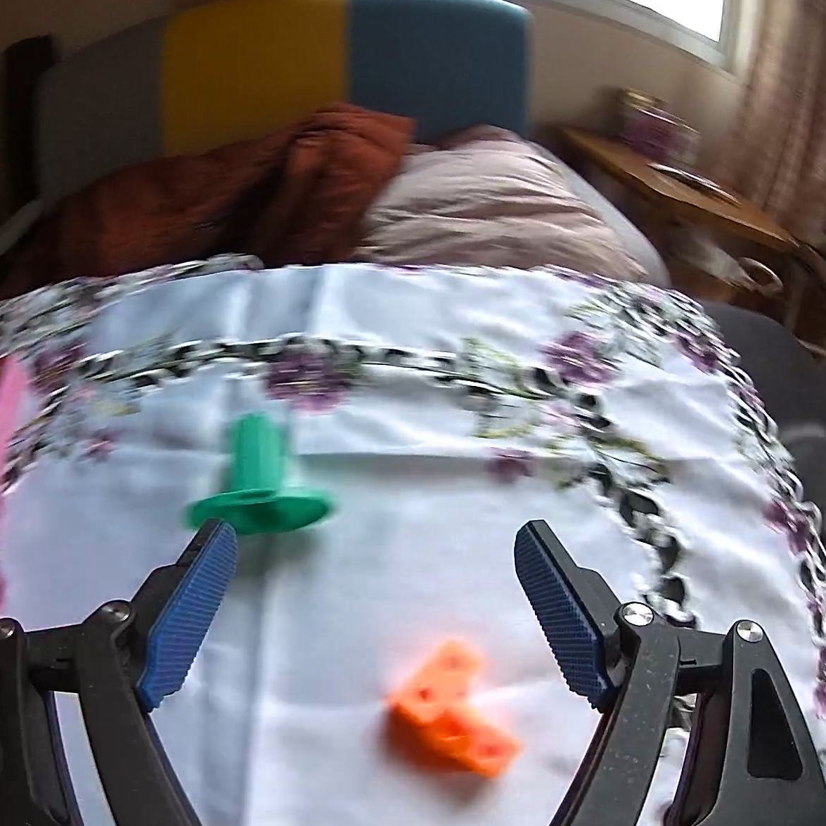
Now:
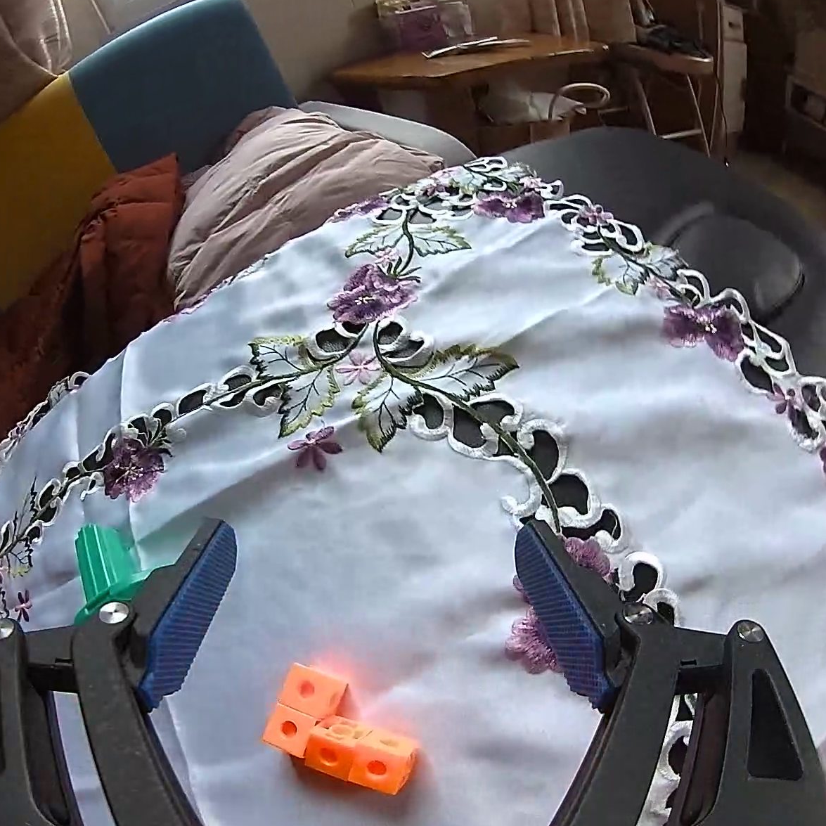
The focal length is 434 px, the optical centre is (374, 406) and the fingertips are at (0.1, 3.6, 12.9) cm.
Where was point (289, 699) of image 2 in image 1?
[436, 667]
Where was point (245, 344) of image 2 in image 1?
[458, 335]
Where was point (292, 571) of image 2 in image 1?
[452, 552]
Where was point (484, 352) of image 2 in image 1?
[653, 458]
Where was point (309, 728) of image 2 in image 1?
[447, 700]
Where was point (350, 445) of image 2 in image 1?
[537, 474]
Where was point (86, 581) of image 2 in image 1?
[241, 466]
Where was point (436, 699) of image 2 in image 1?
[541, 708]
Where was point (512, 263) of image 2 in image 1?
[686, 400]
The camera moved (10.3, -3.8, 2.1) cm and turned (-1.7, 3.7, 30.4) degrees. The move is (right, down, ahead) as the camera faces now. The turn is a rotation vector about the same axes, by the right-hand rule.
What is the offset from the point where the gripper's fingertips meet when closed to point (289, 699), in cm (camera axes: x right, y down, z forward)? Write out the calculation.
In image 1: (436, 667)
Lens distortion: too large to triangulate
Estimated depth ≈ 14.6 cm
Right of the camera ≈ -3.5 cm
Down from the camera ≈ 12.0 cm
From the fingertips = (right, down, depth) − fingertips = (-3.5, 12.0, 14.6) − (0.1, 3.6, 12.9) = (-3.6, 8.4, 1.7) cm
Would closing now pinch that exact spot? no
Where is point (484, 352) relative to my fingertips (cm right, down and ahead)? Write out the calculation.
In image 1: (653, 458)
Lens distortion: too large to triangulate
Estimated depth ≈ 24.5 cm
Right of the camera ≈ 6.4 cm
Down from the camera ≈ -3.2 cm
From the fingertips = (right, down, depth) − fingertips = (6.4, -3.2, 24.5) − (0.1, 3.6, 12.9) = (6.3, -6.8, 11.6) cm
Would closing now pinch that exact spot? no
